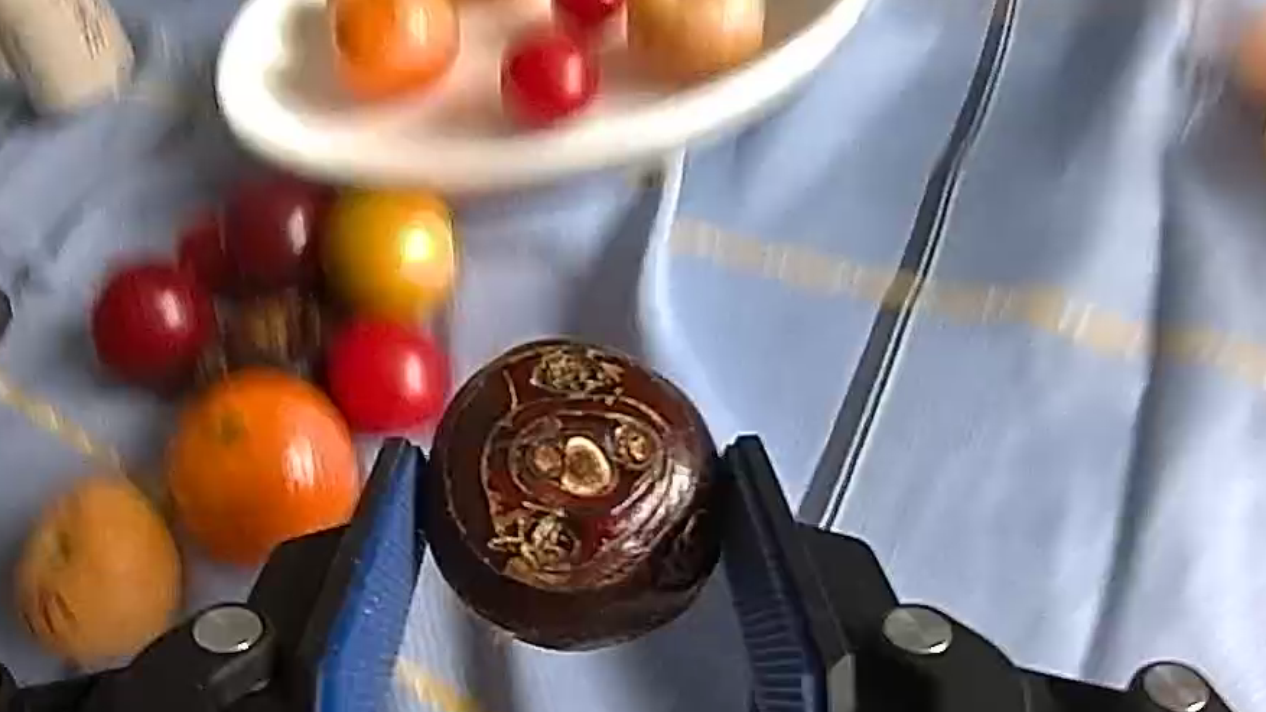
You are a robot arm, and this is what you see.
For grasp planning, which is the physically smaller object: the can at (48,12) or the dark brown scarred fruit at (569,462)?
The dark brown scarred fruit
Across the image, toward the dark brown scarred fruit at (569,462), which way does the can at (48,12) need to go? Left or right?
Right
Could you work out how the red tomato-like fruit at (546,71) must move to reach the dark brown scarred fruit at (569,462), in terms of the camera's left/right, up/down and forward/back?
0.7 cm right, 8.0 cm down, 16.6 cm back
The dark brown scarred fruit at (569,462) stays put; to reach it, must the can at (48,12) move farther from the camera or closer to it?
Closer
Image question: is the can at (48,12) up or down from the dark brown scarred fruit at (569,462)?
Up
